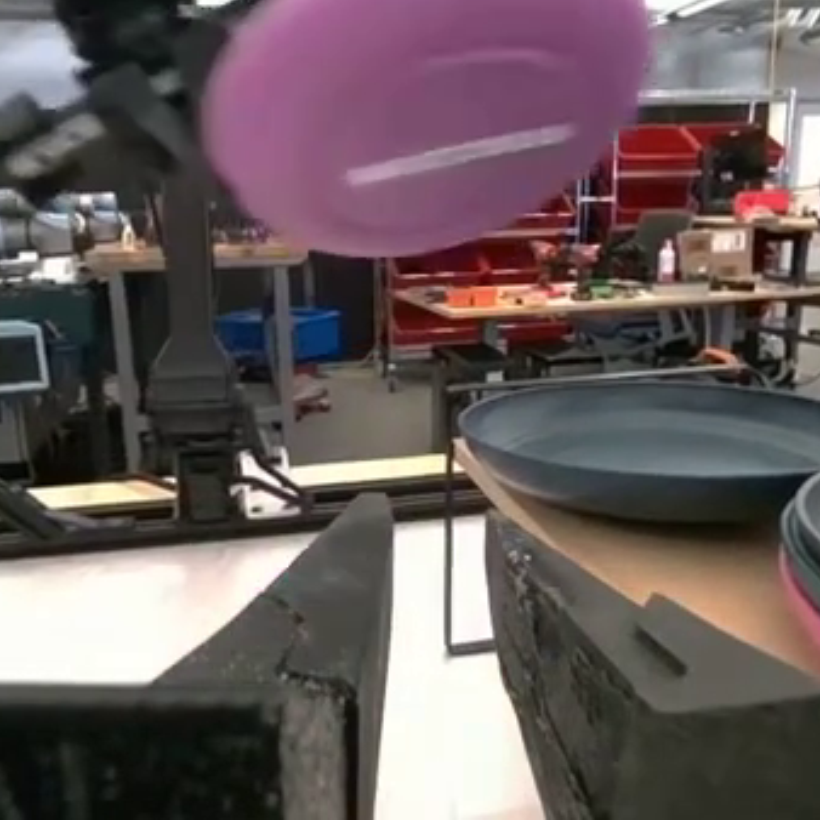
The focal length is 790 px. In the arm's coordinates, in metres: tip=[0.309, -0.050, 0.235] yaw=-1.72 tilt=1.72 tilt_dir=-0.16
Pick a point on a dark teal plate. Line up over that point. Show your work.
Dark teal plate: pixel (675, 442)
Where the gripper would land: below the picture
Gap right in the picture ≈ 0.159 m
Gap up in the picture ≈ 0.300 m
Picture right, in the arm's axes = (cos(yaw), sin(yaw)) = (cos(-1.72), sin(-1.72)) = (-0.149, -0.989)
Picture up, in the arm's axes = (-sin(yaw), cos(yaw)) = (0.989, -0.149)
Move = gap right * picture right + gap up * picture up = 0.159 * (-0.149, -0.989) + 0.300 * (0.989, -0.149) = (0.273, -0.202) m
Target = tip + move = (0.309, -0.050) + (0.273, -0.202) = (0.582, -0.252) m
Length of the move = sqrt(0.273^2 + (-0.202)^2) = 0.340 m
Lined up before moving (within 0.02 m)? 0.340 >= 0.02, so no
